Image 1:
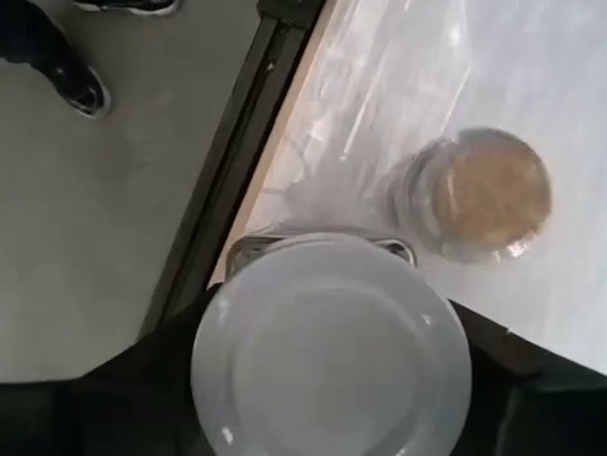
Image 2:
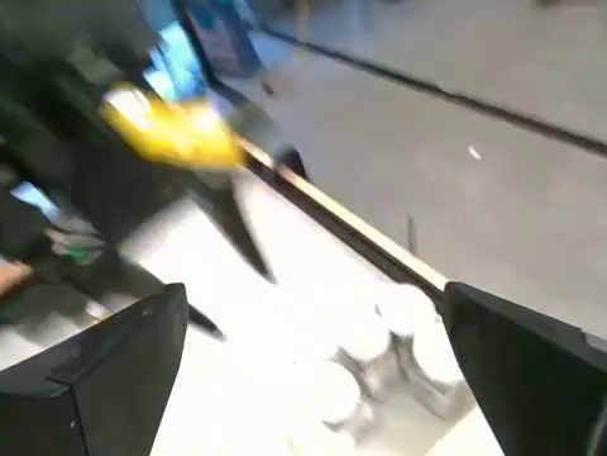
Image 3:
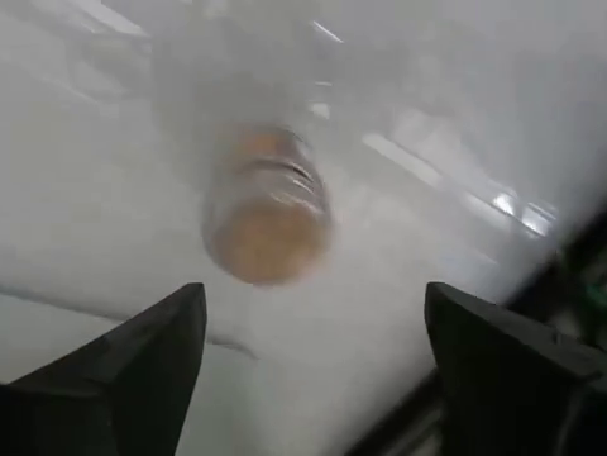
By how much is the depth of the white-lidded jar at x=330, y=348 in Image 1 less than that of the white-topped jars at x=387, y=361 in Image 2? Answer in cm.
32.2 cm
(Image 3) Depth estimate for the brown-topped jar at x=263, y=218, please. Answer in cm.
12.5 cm
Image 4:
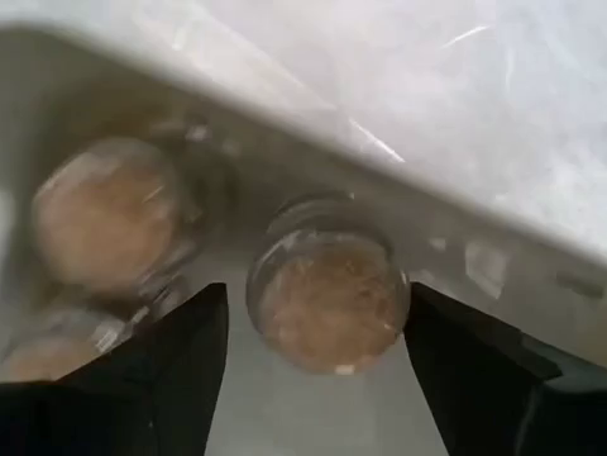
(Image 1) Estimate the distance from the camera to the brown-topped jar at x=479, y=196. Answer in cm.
12.0 cm
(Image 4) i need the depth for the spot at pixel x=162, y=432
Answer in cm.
6.1 cm
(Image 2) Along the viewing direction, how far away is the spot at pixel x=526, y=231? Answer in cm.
154.0 cm
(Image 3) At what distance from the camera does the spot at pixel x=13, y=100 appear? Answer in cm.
15.3 cm
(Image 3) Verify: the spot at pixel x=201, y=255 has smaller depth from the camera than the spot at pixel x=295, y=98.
No
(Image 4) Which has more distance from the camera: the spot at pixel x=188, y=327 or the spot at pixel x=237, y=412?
The spot at pixel x=237, y=412
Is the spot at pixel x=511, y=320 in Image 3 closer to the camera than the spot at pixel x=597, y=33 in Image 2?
Yes
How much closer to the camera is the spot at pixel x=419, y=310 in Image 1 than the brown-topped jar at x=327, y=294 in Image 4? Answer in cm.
2.2 cm
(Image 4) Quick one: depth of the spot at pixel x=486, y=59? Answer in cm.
14.7 cm
